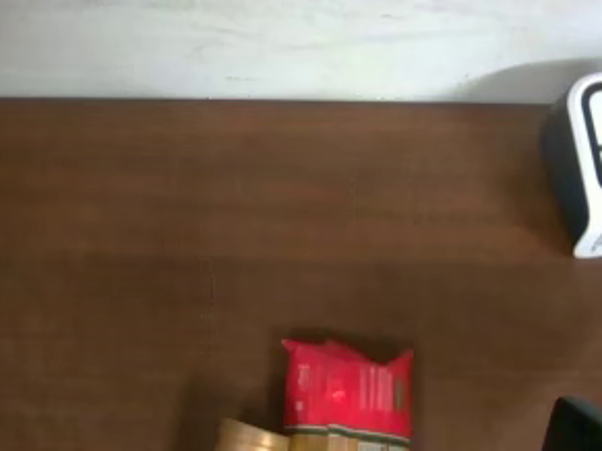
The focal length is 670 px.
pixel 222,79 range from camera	58.4 cm
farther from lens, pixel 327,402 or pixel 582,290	pixel 582,290
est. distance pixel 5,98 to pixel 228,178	22.5 cm
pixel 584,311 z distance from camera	54.3 cm
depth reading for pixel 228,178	56.9 cm
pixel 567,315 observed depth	54.1 cm
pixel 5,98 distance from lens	58.9 cm
